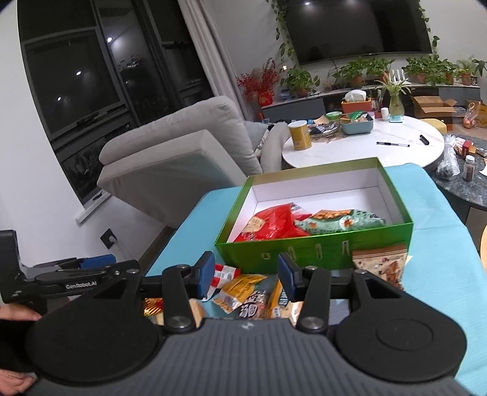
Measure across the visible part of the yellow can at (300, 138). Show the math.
Actual size ≈ 13.2 cm
Endpoints: (296, 120), (304, 150)
Size in the image = √((304 - 296)² + (150 - 120)²) = 31 px
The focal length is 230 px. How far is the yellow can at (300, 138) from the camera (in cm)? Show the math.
Distance = focal length × actual size / size in the image = 230 × 13.2 / 31 = 97.9 cm
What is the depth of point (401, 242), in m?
0.236
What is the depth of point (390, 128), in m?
0.862
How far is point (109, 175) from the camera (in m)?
0.707
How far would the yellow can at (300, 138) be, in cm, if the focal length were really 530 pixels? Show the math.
Distance = focal length × actual size / size in the image = 530 × 13.2 / 31 = 225.7 cm
